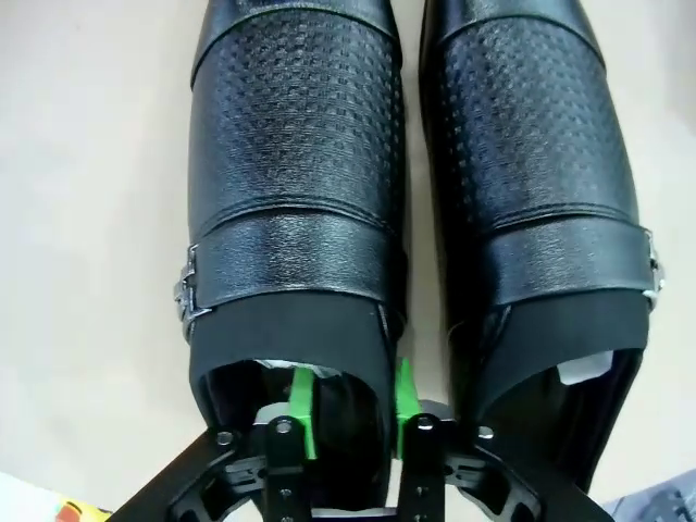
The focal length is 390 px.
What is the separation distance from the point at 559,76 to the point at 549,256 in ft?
0.210

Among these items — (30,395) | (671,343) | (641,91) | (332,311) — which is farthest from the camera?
(30,395)

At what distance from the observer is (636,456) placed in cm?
23.6

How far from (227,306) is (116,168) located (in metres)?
0.133

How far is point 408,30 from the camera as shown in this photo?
0.152 meters

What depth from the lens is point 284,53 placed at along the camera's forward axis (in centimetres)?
10.6

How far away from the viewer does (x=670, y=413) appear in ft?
0.727

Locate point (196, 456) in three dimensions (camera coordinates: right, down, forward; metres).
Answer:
(-0.038, 0.047, 0.086)

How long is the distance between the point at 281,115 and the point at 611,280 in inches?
4.10

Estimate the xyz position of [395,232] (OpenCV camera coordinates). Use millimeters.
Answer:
(14, -11, 114)

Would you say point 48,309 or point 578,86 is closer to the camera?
point 578,86

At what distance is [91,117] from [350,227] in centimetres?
16.5

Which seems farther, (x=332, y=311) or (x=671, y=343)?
(x=671, y=343)

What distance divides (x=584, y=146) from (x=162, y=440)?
11.40 inches

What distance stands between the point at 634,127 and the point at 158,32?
24.7cm

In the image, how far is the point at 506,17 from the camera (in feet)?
0.359

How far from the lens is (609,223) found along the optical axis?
0.099m

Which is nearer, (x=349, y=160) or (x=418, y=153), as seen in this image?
(x=349, y=160)

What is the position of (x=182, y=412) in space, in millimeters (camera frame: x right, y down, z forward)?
(-106, 92, 225)

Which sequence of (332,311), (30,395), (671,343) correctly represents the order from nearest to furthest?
1. (332,311)
2. (671,343)
3. (30,395)

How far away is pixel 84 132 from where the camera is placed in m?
0.168

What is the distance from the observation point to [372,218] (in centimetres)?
10.6

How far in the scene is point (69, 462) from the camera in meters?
0.257
